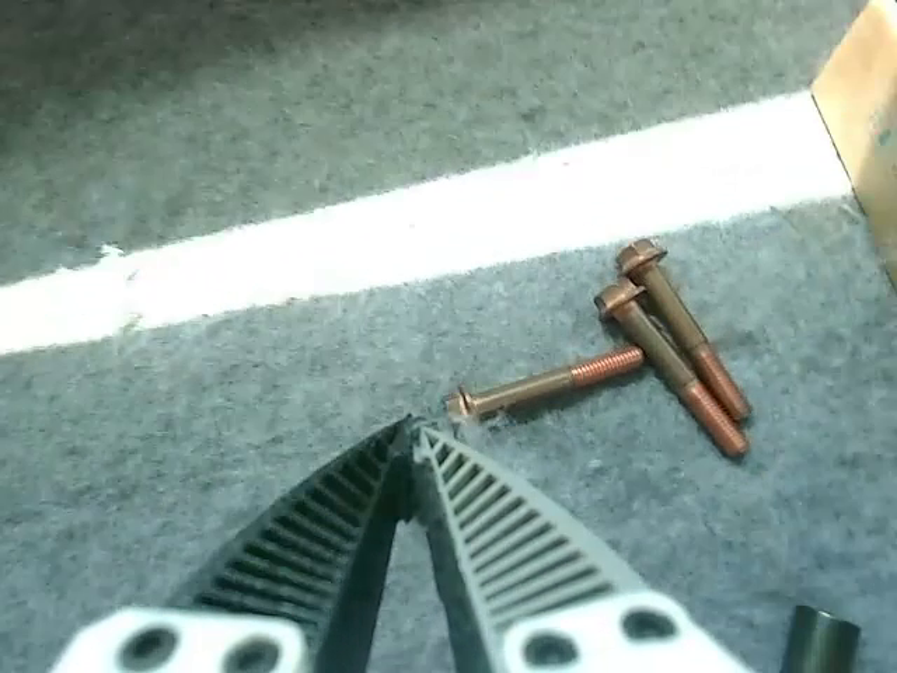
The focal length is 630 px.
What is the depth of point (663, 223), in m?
0.254
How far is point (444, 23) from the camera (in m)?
0.301
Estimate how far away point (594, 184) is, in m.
0.263
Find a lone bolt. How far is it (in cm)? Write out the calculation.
Position in the image: (547, 383)
Endpoints: (449, 409), (643, 355)
Size in the image = sqrt((643 - 449)**2 + (409 - 355)**2) = 201 px
Actual size ~ 7.3 cm
Depth = focal length * actual size / size in the image = 630 * 7.3 / 201 = 22.9 cm
